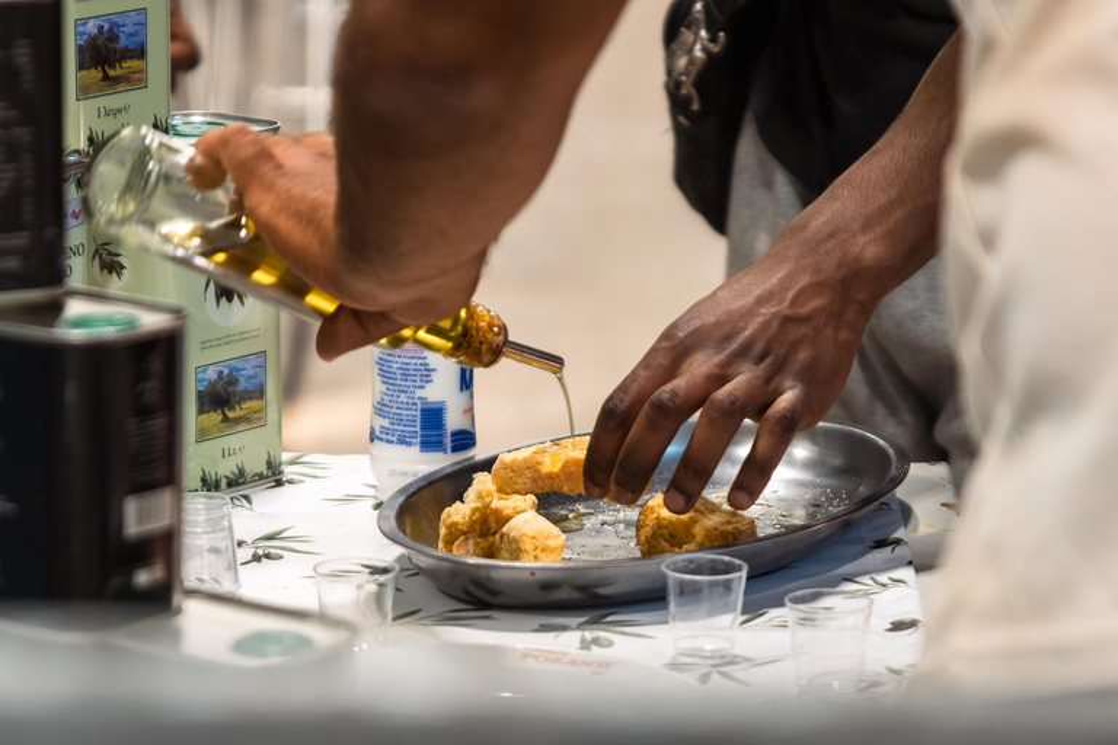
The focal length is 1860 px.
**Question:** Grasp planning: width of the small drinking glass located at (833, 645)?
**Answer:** approx. 4.2 cm

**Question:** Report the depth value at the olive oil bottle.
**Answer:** approx. 107.8 cm

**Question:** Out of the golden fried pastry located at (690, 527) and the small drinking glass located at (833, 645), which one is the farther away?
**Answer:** the golden fried pastry

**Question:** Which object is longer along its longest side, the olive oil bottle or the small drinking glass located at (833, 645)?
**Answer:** the olive oil bottle

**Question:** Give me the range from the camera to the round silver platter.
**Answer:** approx. 123.5 cm

